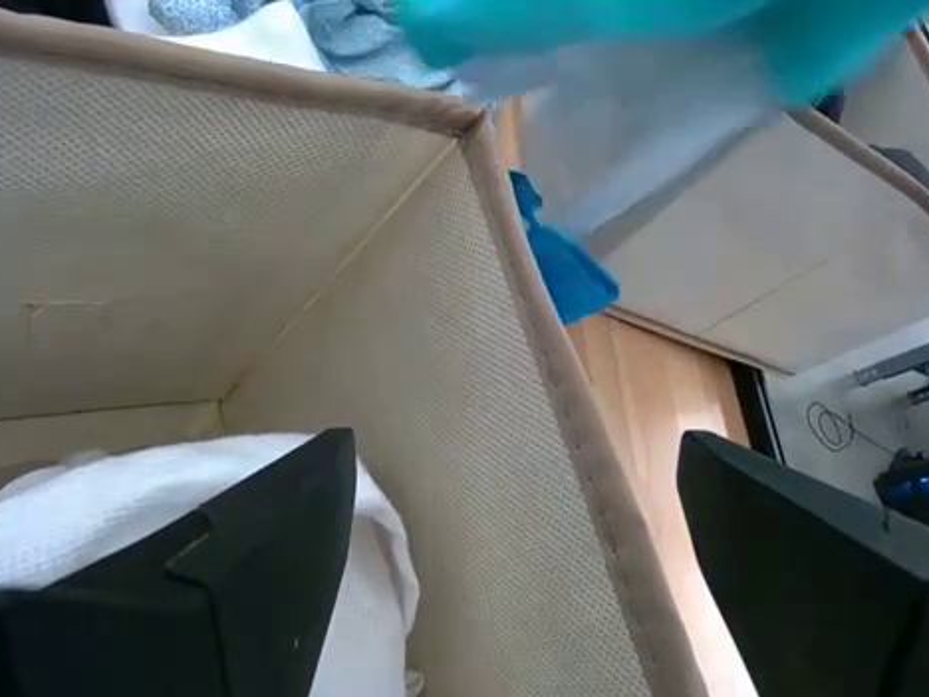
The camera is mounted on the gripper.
Along the tool axis, the white garment seen at (x=266, y=38) sits beyond the tool tip by 8 in.
The sideways correction needed to align the end effector with the white garment seen at (x=266, y=38) is 4 in left.
In end-effector coordinates, the vertical delta from the gripper's pointing axis to the white garment seen at (x=266, y=38) is 3 in up.
